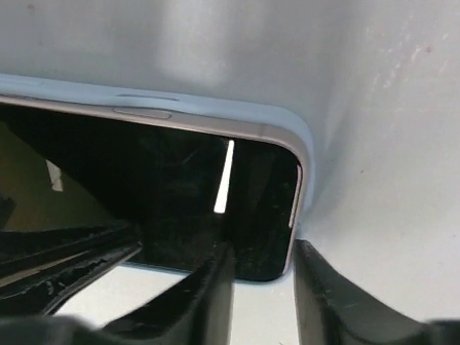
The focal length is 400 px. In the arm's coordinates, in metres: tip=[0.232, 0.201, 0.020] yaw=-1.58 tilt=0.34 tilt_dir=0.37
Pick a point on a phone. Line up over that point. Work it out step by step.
Phone: pixel (215, 175)
Spot straight below the gripper: (263, 248)
Gap right in the picture ~ -0.015 m
Gap up in the picture ~ 0.031 m
Picture right, in the arm's axes = (cos(yaw), sin(yaw)) = (cos(-1.58), sin(-1.58)) = (-0.009, -1.000)
Picture up, in the arm's axes = (-sin(yaw), cos(yaw)) = (1.000, -0.009)
Move = gap right * picture right + gap up * picture up = -0.015 * (-0.009, -1.000) + 0.031 * (1.000, -0.009) = (0.031, 0.015) m
Goal = tip + move = (0.232, 0.201) + (0.031, 0.015) = (0.263, 0.216) m
Length of the move = sqrt(0.031**2 + 0.015**2) = 0.034 m
Already lined up (within 0.02 m)? 0.034 >= 0.02, so no
